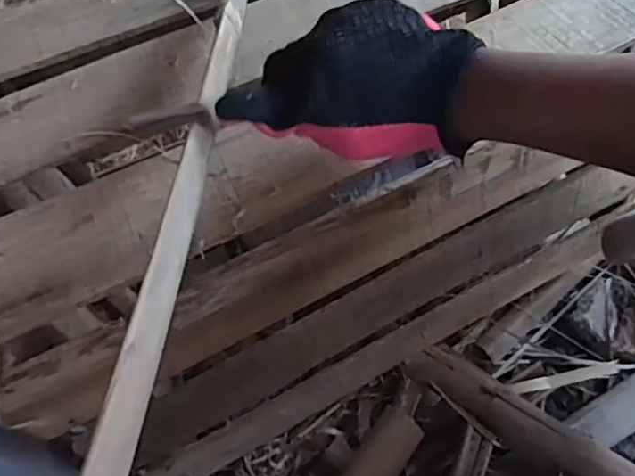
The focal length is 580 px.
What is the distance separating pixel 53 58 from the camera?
51.5 centimetres

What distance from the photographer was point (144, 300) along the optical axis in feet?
0.872

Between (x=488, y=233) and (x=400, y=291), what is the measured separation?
9.6cm

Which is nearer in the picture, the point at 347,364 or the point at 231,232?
the point at 231,232

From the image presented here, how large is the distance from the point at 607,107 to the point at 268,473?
1.822 ft

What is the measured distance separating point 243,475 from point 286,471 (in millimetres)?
46

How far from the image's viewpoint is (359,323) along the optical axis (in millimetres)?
545

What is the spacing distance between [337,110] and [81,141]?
228 millimetres

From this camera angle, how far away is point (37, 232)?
422 mm

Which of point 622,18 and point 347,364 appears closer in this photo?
point 622,18

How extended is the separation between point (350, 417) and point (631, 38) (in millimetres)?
501

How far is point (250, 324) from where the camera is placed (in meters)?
0.451

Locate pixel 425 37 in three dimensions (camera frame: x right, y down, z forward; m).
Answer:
(0.064, -0.117, 0.326)

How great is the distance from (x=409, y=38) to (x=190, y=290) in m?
0.207

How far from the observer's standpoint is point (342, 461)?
2.171 feet

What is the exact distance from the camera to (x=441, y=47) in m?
0.323

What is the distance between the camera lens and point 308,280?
449 millimetres

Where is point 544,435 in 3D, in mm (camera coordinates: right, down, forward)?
(242, 207, 615)

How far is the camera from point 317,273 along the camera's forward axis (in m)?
0.447

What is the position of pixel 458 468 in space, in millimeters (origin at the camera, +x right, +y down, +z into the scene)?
(154, 241, 636)
